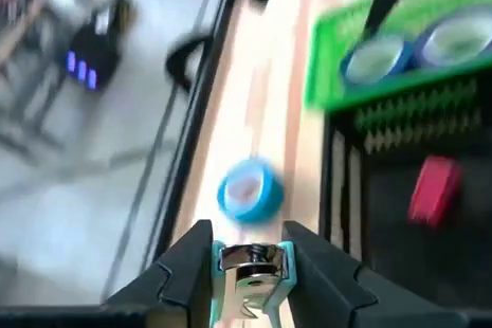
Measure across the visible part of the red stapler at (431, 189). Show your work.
Real size ~ 3.1 cm
Edge pixels: (414, 184), (457, 198)
Size in the image = sqrt((457 - 414)**2 + (198 - 184)**2) = 45 px
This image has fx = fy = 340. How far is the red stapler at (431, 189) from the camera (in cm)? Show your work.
Depth = focal length * real size / size in the image = 340 * 3.1 / 45 = 23.4 cm
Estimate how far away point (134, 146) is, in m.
2.359
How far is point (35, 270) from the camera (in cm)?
235.2
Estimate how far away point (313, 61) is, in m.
0.295
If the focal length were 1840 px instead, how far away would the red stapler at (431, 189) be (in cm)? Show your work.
Depth = focal length * real size / size in the image = 1840 * 3.1 / 45 = 126.8 cm
